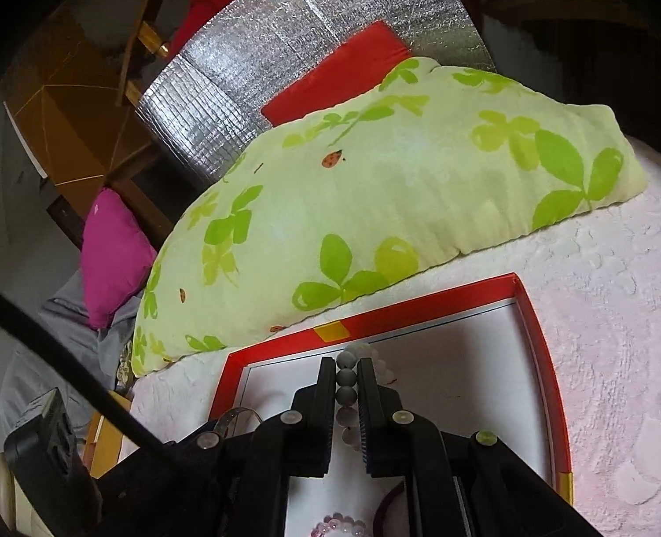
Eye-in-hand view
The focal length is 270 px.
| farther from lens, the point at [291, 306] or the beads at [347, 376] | the point at [291, 306] |
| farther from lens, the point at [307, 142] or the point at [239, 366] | the point at [307, 142] |
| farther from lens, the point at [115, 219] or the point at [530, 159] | the point at [115, 219] |
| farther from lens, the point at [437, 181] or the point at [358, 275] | the point at [358, 275] |
